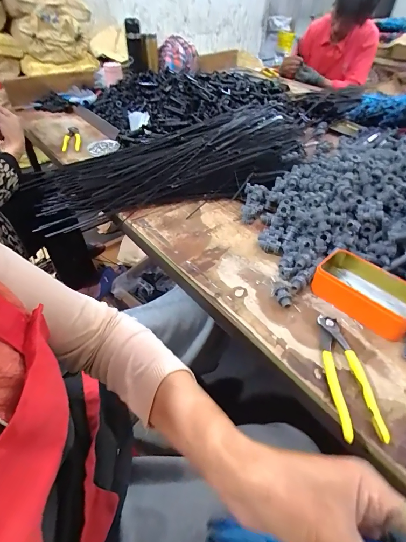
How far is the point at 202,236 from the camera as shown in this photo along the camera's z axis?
0.598 metres

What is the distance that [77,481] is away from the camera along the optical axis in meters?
0.363

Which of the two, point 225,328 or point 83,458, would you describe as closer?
point 83,458

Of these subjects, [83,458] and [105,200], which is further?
[105,200]

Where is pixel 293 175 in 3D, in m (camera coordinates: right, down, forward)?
(0.198, -0.208, 0.665)

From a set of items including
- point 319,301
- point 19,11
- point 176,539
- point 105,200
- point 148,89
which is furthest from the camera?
point 19,11

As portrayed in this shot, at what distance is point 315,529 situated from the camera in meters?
0.172

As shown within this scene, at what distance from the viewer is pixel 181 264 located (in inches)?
21.02

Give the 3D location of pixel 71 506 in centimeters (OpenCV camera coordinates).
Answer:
(-14.7, 26.3, 34.0)

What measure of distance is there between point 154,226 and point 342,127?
780 mm

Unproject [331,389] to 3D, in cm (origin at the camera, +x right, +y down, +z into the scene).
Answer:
(15.9, 14.7, 37.7)

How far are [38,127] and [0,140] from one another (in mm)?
141

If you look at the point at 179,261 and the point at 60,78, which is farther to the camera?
the point at 60,78

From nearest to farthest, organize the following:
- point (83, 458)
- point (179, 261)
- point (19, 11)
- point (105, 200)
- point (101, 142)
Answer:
point (83, 458) → point (179, 261) → point (105, 200) → point (101, 142) → point (19, 11)

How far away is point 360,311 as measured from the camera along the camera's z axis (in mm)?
437

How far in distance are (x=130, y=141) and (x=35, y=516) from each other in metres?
0.825

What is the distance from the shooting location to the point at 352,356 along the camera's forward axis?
1.312ft

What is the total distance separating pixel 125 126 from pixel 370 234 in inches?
30.09

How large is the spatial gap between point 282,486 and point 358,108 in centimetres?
116.7

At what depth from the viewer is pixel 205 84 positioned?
998 millimetres

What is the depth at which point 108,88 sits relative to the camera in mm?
1159

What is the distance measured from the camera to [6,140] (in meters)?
0.816

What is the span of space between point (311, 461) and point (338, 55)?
5.946 feet
